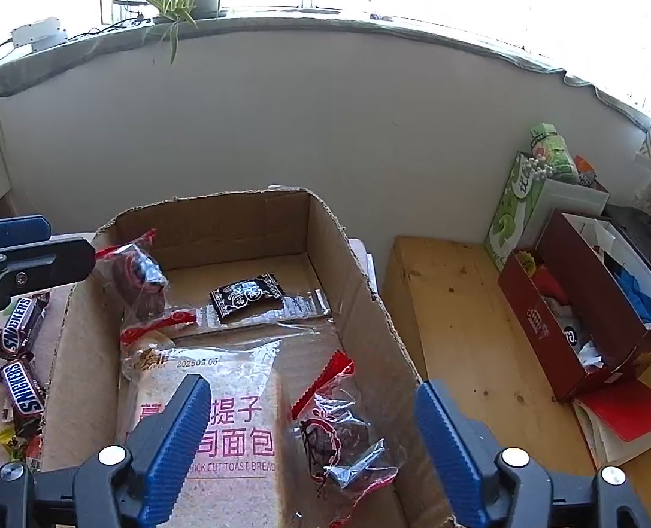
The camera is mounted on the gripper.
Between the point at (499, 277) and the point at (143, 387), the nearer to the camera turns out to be the point at (143, 387).
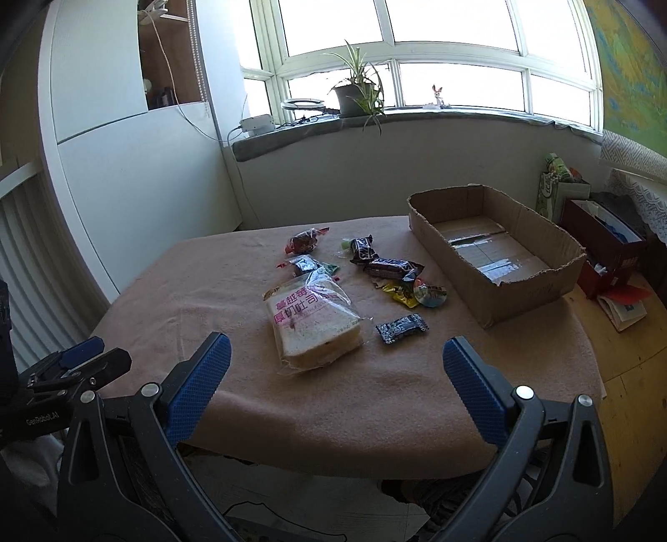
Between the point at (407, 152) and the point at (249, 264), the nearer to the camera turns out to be the point at (249, 264).
